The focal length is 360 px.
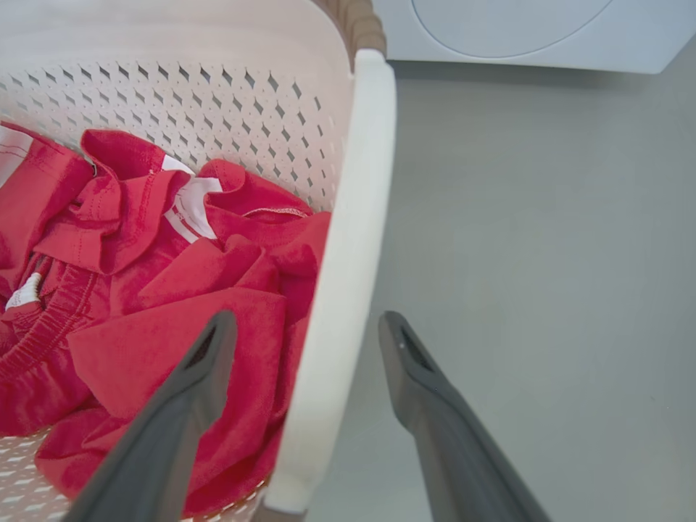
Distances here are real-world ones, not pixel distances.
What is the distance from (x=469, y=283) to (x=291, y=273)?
4.60 inches

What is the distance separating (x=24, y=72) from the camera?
17.8cm

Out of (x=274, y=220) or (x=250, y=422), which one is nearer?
(x=250, y=422)

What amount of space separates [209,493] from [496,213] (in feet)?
0.74

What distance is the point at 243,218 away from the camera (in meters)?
0.20

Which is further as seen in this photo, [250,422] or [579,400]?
[579,400]

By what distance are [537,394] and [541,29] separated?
0.663 ft

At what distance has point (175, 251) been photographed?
0.665ft

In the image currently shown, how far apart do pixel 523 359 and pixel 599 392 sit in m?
0.04

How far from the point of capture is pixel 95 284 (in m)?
0.19

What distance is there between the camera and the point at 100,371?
14.6 cm

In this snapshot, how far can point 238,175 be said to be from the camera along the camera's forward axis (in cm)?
20.2

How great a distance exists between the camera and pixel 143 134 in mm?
204

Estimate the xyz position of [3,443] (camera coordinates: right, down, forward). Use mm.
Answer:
(-185, 98, 164)

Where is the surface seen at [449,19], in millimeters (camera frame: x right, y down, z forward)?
(54, -132, 215)

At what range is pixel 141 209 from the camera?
19.9 centimetres
